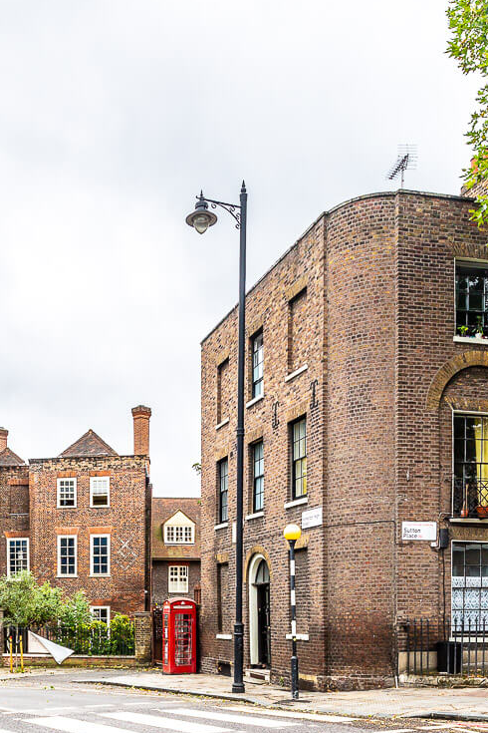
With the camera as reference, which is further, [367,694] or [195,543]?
[195,543]

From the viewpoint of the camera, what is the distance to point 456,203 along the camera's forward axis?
20.6 metres

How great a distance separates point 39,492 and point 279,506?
88.5 feet

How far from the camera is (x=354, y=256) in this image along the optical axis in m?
20.6

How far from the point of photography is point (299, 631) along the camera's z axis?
21512 millimetres

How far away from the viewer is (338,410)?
809 inches

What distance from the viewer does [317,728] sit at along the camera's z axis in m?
12.6

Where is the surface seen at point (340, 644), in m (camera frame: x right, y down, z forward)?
(1.93, 5.59, 19.54)

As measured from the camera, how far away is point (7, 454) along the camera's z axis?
51.3 meters

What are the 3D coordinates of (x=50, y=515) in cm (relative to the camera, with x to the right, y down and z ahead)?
(-952, 729, 4778)

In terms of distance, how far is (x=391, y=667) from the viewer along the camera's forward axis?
745 inches

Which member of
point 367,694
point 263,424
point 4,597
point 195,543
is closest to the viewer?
point 367,694

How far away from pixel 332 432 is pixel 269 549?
4.70 m

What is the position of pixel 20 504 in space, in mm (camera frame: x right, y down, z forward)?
(-11265, 6925, 49004)

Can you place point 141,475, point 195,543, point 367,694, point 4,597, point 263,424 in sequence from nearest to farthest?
point 367,694, point 263,424, point 4,597, point 141,475, point 195,543

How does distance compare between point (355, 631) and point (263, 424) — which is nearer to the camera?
point (355, 631)

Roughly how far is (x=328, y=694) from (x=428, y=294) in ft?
27.0

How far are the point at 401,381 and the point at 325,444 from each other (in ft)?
7.32

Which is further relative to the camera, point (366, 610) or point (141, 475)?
point (141, 475)

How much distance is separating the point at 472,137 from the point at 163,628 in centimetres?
1846

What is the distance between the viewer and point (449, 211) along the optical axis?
20502 millimetres

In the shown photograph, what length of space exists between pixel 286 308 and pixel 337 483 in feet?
17.1

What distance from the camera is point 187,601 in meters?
28.4
